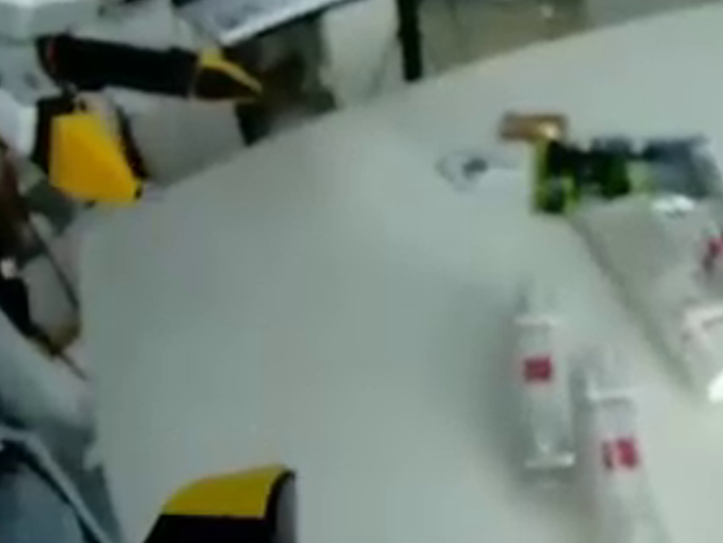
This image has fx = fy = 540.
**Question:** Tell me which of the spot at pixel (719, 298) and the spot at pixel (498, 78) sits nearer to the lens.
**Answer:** The spot at pixel (719, 298) is nearer the lens.

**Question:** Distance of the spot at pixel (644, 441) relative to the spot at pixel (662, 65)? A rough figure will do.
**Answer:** 21 inches

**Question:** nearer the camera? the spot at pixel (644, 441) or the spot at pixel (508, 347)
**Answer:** That's the spot at pixel (644, 441).

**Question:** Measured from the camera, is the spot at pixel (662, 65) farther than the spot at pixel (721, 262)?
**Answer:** Yes.

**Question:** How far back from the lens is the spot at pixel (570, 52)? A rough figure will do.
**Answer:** Estimated at 25 inches.

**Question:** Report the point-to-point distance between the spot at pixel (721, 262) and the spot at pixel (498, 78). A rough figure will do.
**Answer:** roughly 16 inches

